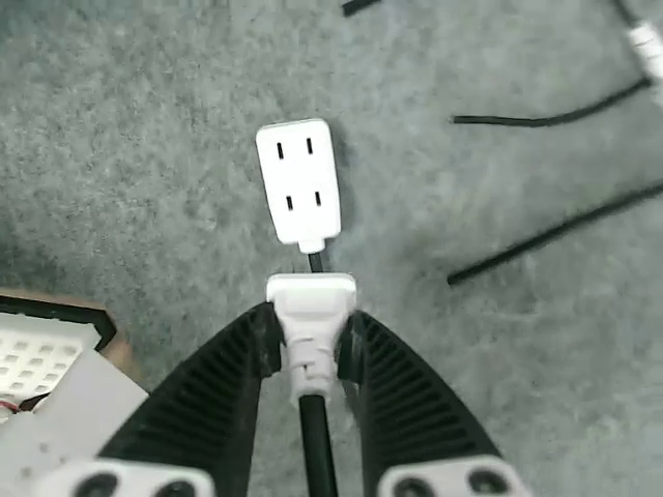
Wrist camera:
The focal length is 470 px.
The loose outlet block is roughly 3.0 cm across.
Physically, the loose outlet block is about 5.9 cm in length.
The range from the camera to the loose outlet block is 19.8 cm.
